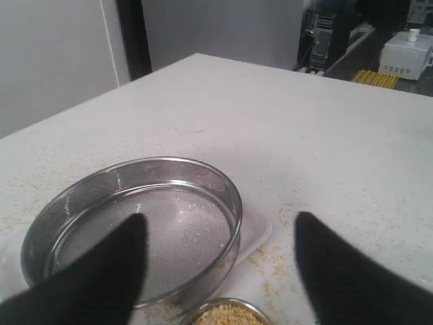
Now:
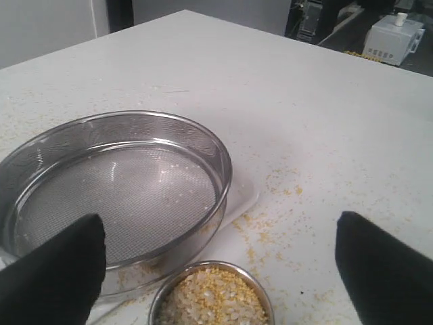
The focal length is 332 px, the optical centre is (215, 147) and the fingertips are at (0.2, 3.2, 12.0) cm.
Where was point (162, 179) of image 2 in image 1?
[180, 219]
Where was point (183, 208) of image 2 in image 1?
[201, 246]
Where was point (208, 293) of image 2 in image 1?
out of view
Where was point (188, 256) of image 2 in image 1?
[207, 292]
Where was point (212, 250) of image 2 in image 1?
[229, 285]
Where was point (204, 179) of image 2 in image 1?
[219, 216]
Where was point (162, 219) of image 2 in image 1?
[182, 258]
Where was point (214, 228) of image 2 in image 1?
[230, 264]
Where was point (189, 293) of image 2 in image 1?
out of view
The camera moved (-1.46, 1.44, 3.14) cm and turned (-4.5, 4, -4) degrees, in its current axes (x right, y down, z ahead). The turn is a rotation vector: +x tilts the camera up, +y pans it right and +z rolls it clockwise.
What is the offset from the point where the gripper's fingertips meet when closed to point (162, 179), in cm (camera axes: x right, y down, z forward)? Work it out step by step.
Match in image 1: (180, 219)
Lens distortion: small
Without the rotation = (180, 219) rotated by (4.5, -4, 4) degrees = (153, 189)
Disparity in y = 189 - 179 = 10 px
Pixels from centre = 189 - 147 = 42 px
Depth = (focal length × move down - pixels from centre × move ahead) / disparity = (332 × 1.44 - 42 × 3.14) / 10 = (478.08 - 131.88) / 10 = 346.2 / 10 = 34.6 cm
Right of the camera = (x - centre x) × depth / focal length = (162 - 215) × 34.6 / 332 = -5.5 cm
Down from the camera = (y - centre y) × depth / focal length = (179 - 147) × 34.6 / 332 = 3.3 cm
From the fingertips = (right, down, depth) - fingertips = (-5.5, 3.3, 34.6) - (0.2, 3.2, 12.0) = (-5.7, 0.1, 22.6) cm
Is that point where the fingertips would close? no
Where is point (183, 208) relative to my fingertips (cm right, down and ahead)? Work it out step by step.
Match in image 1: (201, 246)
Lens distortion: small
Without the rotation = (201, 246) rotated by (4.5, -4, 4) degrees = (172, 217)
Disparity in x = 172 - 183 = -11 px
Pixels from centre = 172 - 215 = -43 px
Depth = (focal length × move right - pixels from centre × move ahead) / disparity = (332 × (-1.46) - (-43) × 3.14) / (-11) = (-484.72 - (-135.02)) / (-11) = -349.7 / (-11) = 31.8 cm
Right of the camera = (x - centre x) × depth / focal length = (183 - 215) × 31.8 / 332 = -3.1 cm
Down from the camera = (y - centre y) × depth / focal length = (208 - 147) × 31.8 / 332 = 5.8 cm
From the fingertips = (right, down, depth) - fingertips = (-3.1, 5.8, 31.8) - (0.2, 3.2, 12.0) = (-3.3, 2.6, 19.8) cm
Is that point where the fingertips would close? no
